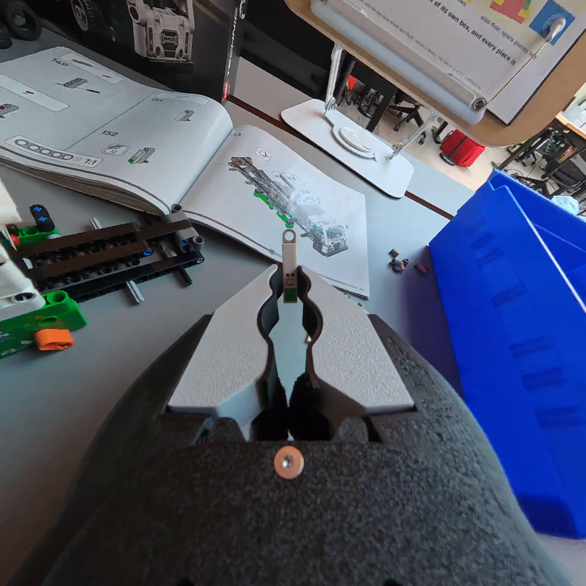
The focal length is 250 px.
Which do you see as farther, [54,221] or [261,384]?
[54,221]

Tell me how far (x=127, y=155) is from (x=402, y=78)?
289 mm

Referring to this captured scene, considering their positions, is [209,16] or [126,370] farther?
[209,16]

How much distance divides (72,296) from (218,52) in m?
0.301

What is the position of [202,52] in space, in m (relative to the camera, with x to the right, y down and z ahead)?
(-0.100, -0.267, 0.272)

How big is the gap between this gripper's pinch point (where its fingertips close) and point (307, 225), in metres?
0.118

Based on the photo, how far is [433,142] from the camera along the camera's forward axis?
336.3 centimetres

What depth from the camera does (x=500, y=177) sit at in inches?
10.13

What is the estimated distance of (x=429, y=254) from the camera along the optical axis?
0.324 meters

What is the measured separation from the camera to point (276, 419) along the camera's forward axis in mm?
151

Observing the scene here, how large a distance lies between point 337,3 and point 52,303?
1.150 ft

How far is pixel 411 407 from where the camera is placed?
0.209 feet

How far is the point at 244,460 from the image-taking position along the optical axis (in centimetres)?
5.0

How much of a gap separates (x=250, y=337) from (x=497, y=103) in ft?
1.176

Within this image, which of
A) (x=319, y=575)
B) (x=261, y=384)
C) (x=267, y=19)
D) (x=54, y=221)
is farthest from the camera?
(x=267, y=19)

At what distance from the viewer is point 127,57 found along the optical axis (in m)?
0.283

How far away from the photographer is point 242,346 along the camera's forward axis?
0.082 m

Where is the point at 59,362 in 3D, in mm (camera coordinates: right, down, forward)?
(-122, 36, 128)

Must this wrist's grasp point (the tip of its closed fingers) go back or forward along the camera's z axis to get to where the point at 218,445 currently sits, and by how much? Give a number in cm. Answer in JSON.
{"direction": "back", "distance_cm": 10.0}

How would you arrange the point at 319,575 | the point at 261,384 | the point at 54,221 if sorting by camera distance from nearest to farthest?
the point at 319,575
the point at 261,384
the point at 54,221

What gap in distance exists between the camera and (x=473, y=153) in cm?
307.2

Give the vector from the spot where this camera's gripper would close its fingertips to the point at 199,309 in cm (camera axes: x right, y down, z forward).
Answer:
(-6.4, 2.7, 1.8)

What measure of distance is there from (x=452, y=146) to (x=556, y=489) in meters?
4.057

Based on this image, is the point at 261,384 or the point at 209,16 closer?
the point at 261,384

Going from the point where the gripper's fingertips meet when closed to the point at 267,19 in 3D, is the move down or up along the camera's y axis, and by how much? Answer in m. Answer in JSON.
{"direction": "up", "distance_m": 1.040}

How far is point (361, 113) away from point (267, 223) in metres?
3.483

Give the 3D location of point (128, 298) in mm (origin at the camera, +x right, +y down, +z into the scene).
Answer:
(-105, 4, 157)
